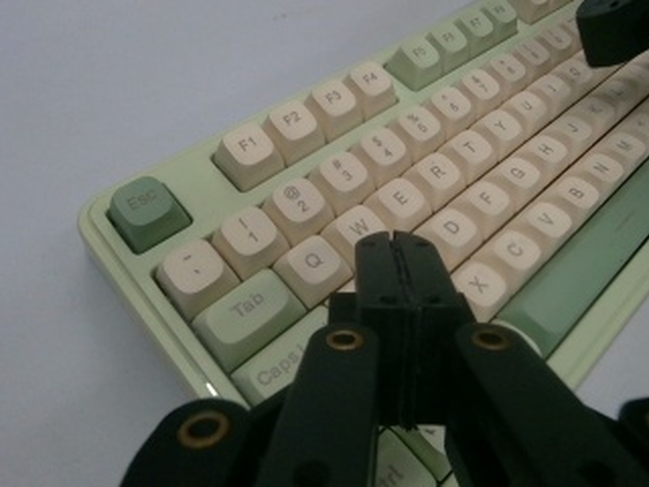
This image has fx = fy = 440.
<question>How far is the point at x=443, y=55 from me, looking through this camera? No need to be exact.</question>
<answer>About 185 mm.</answer>
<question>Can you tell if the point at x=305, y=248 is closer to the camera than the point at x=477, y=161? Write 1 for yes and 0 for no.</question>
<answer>1</answer>
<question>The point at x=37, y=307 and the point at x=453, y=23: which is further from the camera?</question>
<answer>The point at x=453, y=23.</answer>
